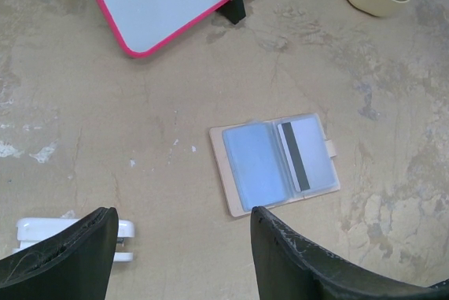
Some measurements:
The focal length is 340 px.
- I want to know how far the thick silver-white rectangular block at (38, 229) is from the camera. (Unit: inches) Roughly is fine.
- approx. 12 inches
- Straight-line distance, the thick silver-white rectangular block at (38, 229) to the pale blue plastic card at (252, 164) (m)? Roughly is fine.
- approx. 0.23 meters
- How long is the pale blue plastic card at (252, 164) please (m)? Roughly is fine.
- approx. 0.10 meters
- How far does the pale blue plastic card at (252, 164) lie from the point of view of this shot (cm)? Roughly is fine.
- approx. 39 centimeters
